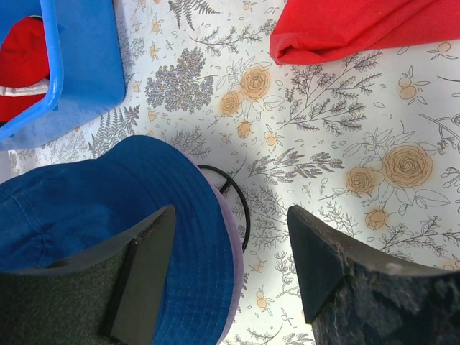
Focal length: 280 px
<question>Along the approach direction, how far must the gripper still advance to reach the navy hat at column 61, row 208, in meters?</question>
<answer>0.023 m along the approach axis.</answer>
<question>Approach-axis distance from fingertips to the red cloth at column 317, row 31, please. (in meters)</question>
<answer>Around 0.186 m to go.</answer>
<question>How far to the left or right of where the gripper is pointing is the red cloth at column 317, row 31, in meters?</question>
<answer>Just about 0.078 m right.</answer>
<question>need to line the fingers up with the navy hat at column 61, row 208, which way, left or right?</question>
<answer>Left, no doubt.</answer>
